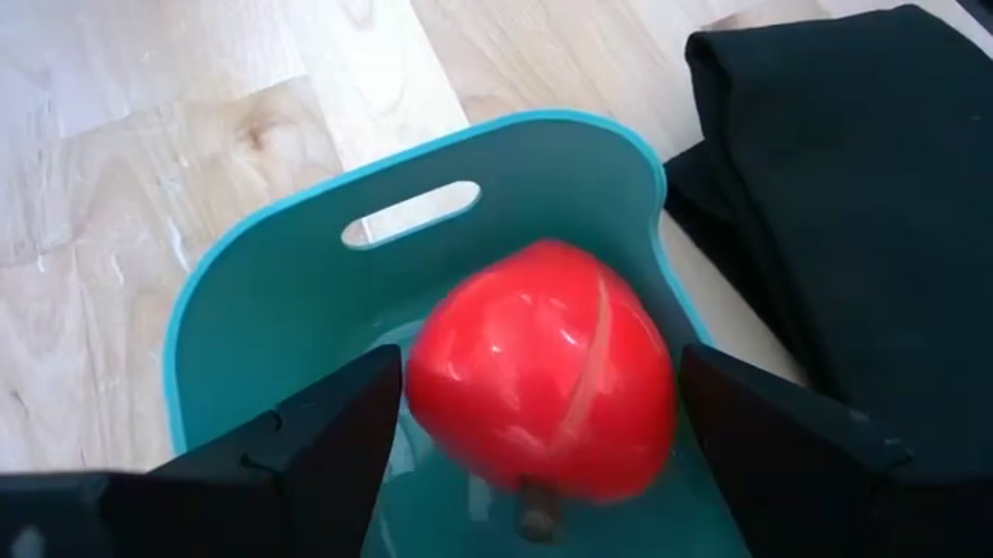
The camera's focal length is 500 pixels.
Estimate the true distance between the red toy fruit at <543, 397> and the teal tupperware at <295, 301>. 2.5 inches
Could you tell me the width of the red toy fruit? 2.1 inches
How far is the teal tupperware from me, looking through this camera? 4.6 inches
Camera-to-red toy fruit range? 3.6 inches
